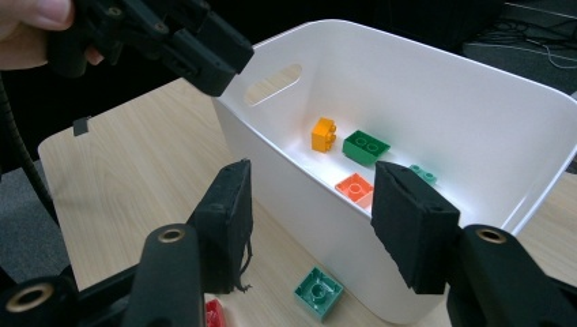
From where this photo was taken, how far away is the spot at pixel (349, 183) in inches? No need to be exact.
roughly 13 in
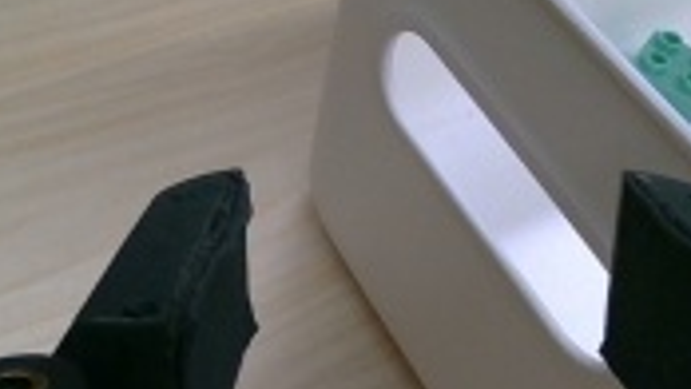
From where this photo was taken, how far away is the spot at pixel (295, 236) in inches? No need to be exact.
roughly 11 in
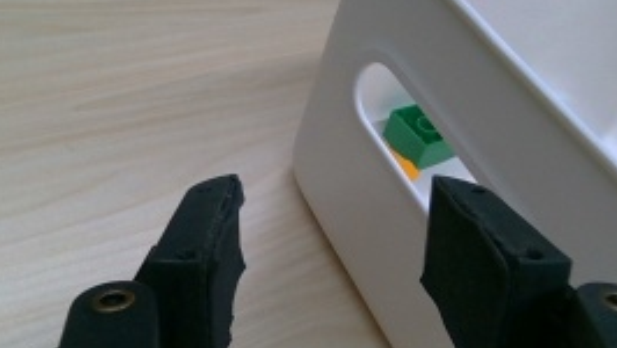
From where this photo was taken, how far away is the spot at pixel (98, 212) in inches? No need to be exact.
roughly 9 in
